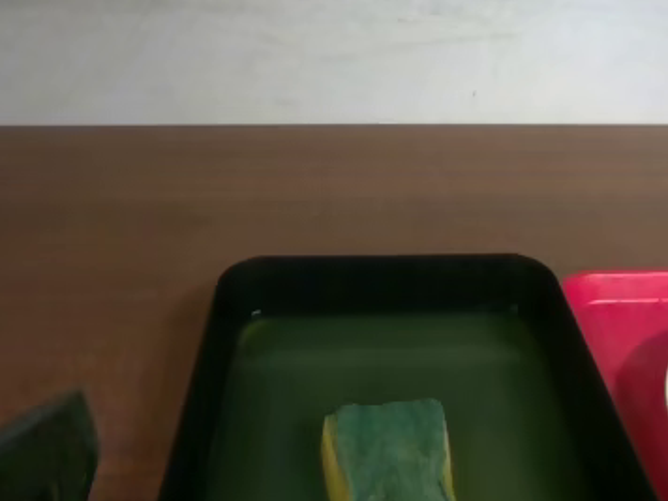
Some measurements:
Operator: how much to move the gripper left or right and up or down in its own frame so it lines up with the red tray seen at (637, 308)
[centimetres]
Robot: right 15.0 cm, down 15.6 cm
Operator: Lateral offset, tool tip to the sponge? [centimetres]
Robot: left 0.4 cm
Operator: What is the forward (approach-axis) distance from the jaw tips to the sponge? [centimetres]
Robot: 10.7 cm
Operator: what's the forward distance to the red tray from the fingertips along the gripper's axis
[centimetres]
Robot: 24.5 cm
